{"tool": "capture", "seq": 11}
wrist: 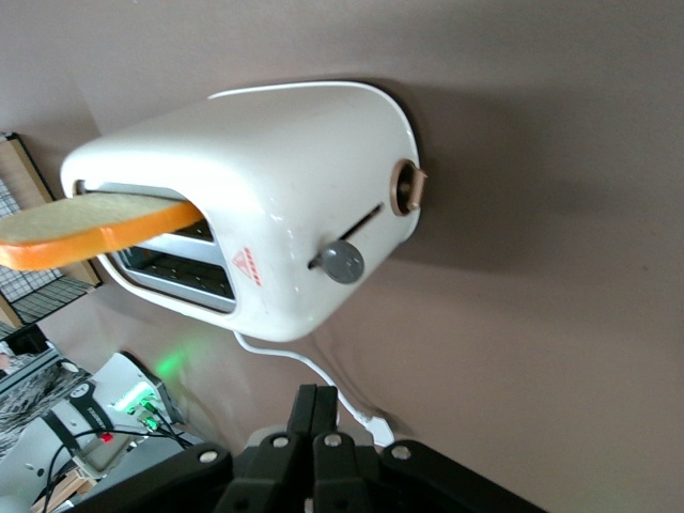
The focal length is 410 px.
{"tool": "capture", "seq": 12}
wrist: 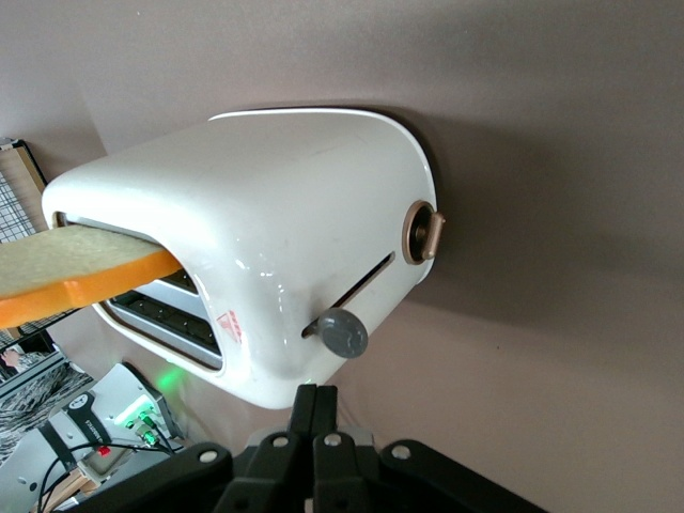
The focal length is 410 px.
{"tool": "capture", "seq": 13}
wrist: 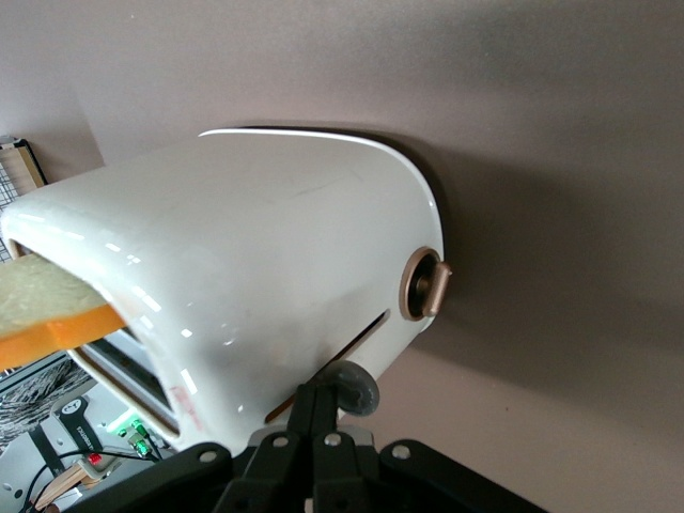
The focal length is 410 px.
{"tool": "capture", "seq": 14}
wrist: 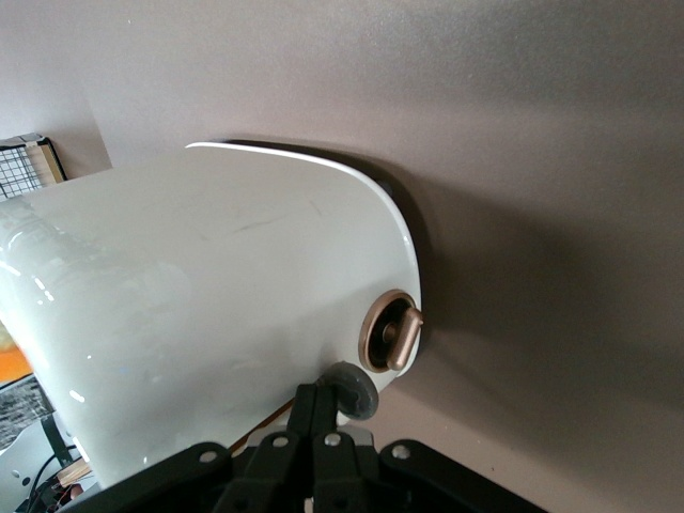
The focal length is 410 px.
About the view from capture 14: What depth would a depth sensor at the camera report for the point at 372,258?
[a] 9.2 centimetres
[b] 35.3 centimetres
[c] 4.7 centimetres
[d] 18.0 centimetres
[d] 18.0 centimetres
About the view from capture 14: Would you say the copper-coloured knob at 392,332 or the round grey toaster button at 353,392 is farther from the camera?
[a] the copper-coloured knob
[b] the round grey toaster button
[a] the copper-coloured knob
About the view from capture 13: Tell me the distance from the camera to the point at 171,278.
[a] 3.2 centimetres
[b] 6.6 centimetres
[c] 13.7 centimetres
[c] 13.7 centimetres
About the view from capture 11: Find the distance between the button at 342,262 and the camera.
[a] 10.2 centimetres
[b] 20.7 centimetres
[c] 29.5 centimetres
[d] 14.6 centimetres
[b] 20.7 centimetres
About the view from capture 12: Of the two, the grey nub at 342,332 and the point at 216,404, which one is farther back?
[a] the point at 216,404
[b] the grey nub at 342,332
[a] the point at 216,404
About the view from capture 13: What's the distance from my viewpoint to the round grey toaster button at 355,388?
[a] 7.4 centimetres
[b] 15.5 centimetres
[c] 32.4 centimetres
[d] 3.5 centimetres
[b] 15.5 centimetres
